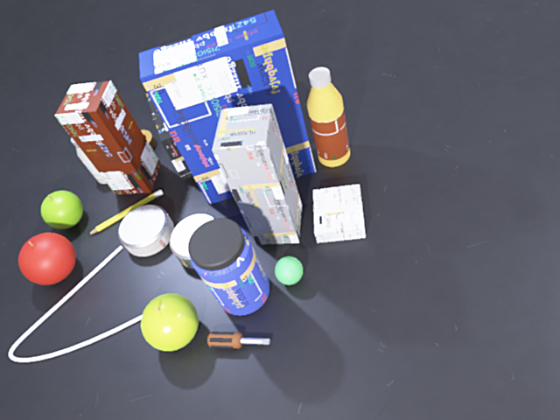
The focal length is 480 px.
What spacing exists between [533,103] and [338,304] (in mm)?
478

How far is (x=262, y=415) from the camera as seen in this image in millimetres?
596

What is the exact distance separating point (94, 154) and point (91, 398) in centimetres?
38.0

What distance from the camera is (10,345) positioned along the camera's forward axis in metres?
0.739

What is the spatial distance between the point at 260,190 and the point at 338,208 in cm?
14.3

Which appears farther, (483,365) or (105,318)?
(105,318)

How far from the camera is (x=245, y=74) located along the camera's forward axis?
0.642 m

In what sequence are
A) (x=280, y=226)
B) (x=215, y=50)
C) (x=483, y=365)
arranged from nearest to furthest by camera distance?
(x=483, y=365)
(x=215, y=50)
(x=280, y=226)

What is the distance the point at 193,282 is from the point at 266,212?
0.165 metres

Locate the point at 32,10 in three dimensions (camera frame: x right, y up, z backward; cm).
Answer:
(-73.5, 59.5, -143.8)

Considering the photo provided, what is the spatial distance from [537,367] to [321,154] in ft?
1.418

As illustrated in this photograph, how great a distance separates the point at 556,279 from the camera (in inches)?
24.36

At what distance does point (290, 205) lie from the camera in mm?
693

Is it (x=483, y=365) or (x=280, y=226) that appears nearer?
(x=483, y=365)

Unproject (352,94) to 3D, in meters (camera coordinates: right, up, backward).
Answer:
(0.136, 0.217, -0.911)

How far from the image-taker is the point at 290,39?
106.2cm

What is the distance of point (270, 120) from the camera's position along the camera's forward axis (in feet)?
1.975

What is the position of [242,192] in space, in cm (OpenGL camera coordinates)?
(-5.0, 2.3, -64.8)

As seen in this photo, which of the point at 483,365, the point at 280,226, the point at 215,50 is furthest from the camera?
the point at 280,226

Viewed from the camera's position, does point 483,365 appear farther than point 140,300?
No

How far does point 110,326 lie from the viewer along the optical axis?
72.0cm

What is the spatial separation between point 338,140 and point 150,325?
0.396m

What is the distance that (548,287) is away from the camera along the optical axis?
2.017ft
